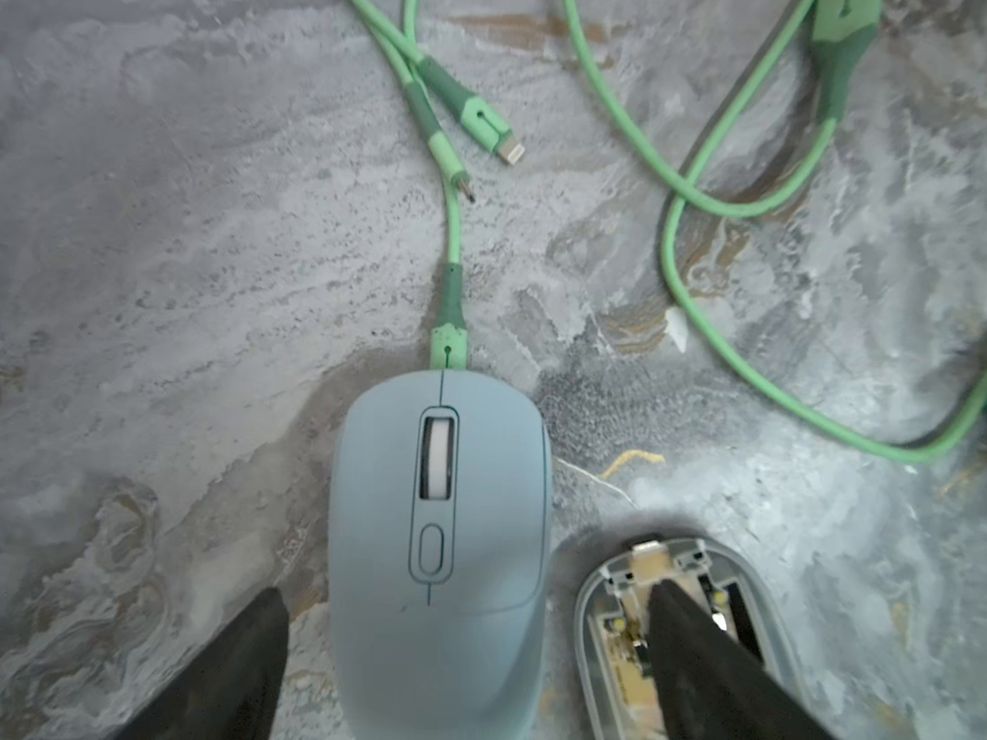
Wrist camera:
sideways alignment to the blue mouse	0.006 metres to the left
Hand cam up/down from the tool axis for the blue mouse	up
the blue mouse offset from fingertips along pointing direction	0.019 metres
